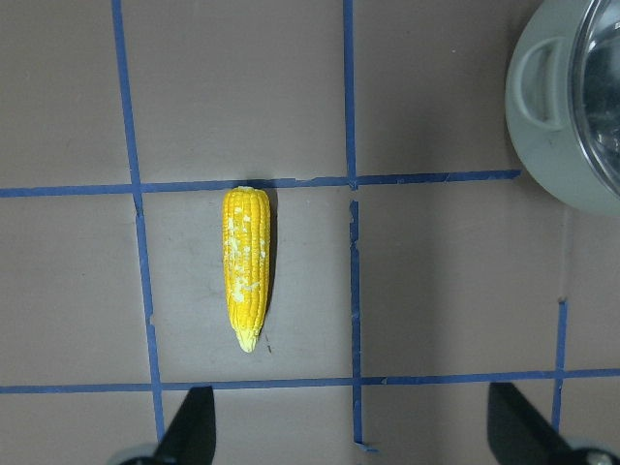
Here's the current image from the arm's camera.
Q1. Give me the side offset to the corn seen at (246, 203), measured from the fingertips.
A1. 81 millimetres left

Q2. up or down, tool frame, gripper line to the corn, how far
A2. 55 millimetres up

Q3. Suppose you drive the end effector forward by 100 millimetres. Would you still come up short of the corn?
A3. Yes

